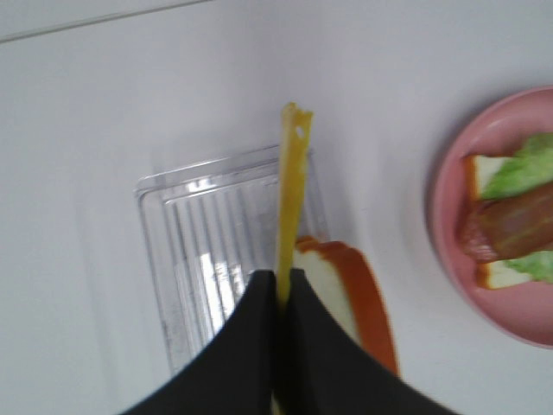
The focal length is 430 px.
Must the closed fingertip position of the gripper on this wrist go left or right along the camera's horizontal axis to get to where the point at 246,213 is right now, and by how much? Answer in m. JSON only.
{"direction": "left", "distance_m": 0.024}

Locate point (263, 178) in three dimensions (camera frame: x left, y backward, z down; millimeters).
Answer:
(9, -366, -9)

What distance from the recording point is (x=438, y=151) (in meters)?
0.372

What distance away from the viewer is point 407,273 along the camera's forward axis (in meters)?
0.365

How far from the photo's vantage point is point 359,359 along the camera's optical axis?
0.075m

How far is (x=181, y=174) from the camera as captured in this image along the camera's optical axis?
0.364m

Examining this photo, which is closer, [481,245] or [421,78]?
[481,245]

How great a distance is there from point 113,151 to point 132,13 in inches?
4.74

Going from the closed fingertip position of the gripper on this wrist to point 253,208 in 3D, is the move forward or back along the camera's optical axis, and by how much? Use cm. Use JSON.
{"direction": "forward", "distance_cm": 24.3}

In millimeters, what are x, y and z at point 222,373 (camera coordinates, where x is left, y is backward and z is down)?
(9, -70, 30)

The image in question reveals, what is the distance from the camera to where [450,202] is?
0.359 meters

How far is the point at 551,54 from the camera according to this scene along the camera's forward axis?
379 mm

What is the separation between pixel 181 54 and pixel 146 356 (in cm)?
25.5

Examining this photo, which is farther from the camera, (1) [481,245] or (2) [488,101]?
(2) [488,101]

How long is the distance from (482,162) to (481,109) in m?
0.057

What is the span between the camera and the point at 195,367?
2.87 inches

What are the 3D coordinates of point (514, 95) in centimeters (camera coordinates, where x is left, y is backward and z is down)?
(-19.0, -34.2, -7.4)

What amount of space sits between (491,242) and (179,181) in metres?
0.257

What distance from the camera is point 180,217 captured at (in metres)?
0.362

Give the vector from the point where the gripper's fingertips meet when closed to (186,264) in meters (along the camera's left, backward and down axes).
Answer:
(0.075, -0.239, 0.033)

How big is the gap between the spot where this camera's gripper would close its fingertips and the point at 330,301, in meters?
0.137

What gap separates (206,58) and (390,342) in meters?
0.269

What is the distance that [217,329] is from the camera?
14.04 inches

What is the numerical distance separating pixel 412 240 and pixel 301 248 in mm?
111
